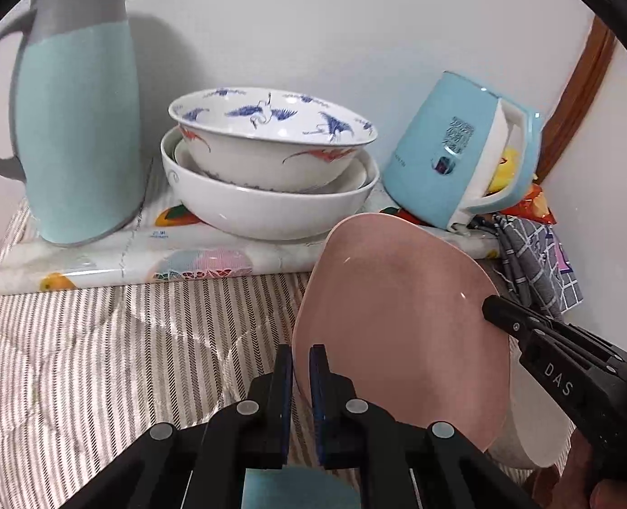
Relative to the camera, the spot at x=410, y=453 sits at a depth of 2.3 inches.
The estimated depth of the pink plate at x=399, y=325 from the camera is 6.7 inches.
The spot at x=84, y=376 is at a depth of 5.1 inches.
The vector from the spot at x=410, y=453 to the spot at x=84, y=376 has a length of 7.9 inches.
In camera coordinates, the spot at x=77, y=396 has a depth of 4.7 inches.
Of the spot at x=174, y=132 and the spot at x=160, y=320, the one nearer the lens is the spot at x=160, y=320.
